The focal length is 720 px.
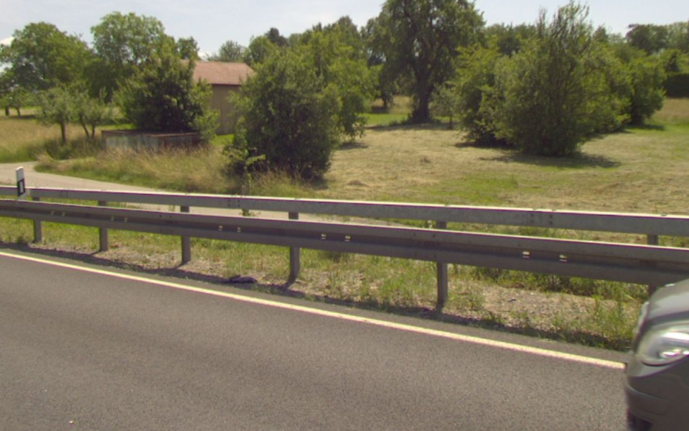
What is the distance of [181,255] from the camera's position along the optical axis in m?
11.4

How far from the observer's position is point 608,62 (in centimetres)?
3615

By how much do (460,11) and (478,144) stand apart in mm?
31782

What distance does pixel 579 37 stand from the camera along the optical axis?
38089 mm

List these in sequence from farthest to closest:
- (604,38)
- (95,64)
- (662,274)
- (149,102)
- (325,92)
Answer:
(95,64) → (604,38) → (149,102) → (325,92) → (662,274)

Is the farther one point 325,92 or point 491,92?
point 491,92

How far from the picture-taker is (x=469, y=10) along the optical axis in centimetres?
7288

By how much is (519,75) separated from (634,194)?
1370cm

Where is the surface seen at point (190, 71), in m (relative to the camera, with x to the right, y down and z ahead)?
(-7.78, -7.04, 35.26)

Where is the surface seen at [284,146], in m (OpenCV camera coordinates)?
(-2.40, -2.70, 28.63)

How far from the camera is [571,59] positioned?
36.2m

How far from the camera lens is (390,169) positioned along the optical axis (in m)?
33.9

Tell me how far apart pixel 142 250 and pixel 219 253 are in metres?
1.54

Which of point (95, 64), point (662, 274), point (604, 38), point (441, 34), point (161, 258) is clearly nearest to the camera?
point (662, 274)

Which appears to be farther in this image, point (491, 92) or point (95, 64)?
point (95, 64)

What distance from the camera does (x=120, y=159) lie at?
114 ft

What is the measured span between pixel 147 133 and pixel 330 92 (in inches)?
490

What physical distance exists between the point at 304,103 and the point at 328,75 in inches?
102

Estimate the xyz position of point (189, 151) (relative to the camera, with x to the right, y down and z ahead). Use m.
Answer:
(-6.69, -2.68, 30.56)

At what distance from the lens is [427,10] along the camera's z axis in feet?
221

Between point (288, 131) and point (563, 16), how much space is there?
18.3m

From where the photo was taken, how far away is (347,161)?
3867 centimetres

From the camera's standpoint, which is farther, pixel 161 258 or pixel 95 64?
pixel 95 64
